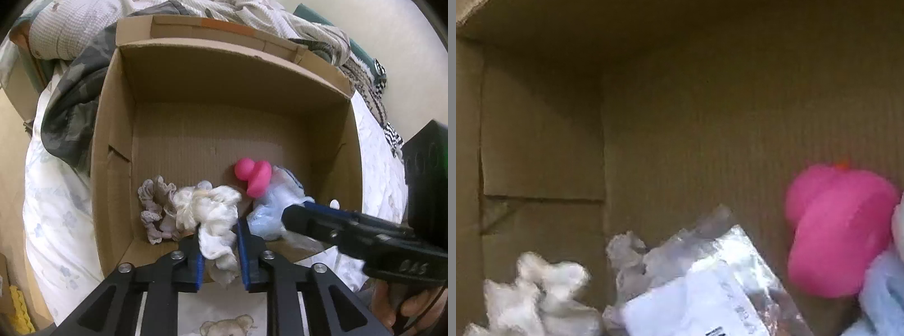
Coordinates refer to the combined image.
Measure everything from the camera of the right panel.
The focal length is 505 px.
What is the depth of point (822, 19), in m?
0.206
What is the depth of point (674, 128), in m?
0.255
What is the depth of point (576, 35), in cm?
23.0
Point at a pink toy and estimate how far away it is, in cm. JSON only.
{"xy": [836, 238], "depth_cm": 16.5}
